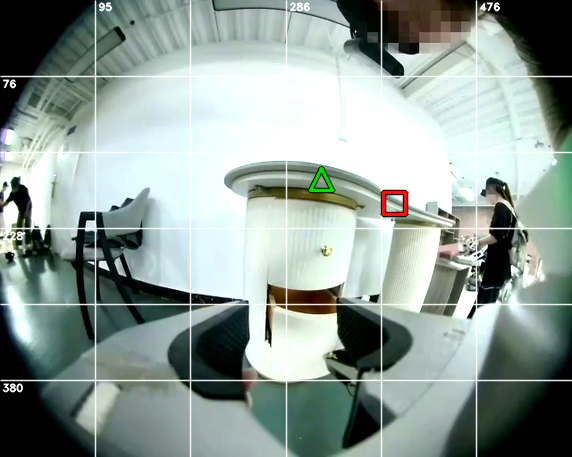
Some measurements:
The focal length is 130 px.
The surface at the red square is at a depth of 32.6 cm.
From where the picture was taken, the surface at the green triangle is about 22.9 cm away.
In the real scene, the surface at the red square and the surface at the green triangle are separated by 26.1 cm, point to point.
